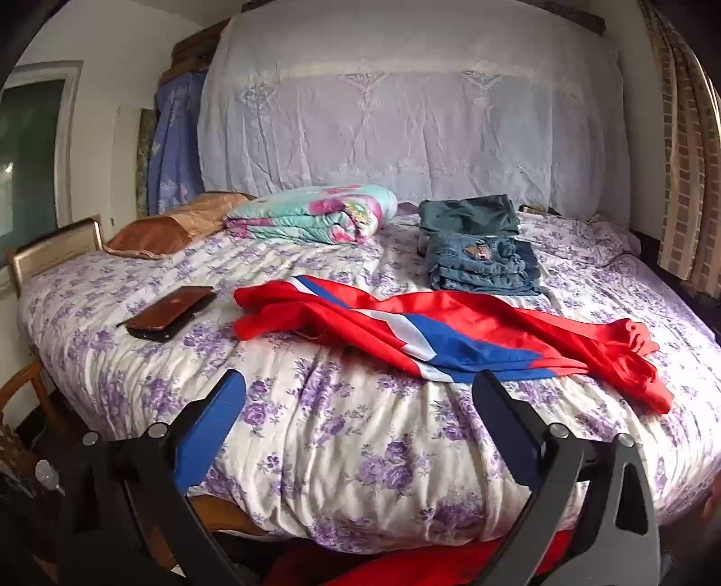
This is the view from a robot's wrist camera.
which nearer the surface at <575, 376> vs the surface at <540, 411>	The surface at <540, 411>.
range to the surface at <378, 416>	0.224 m.
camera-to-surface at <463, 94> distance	0.766 m.
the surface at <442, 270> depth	0.456 m.
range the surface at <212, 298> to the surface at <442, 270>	0.379 m.
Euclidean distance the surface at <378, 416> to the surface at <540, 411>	0.153 m.
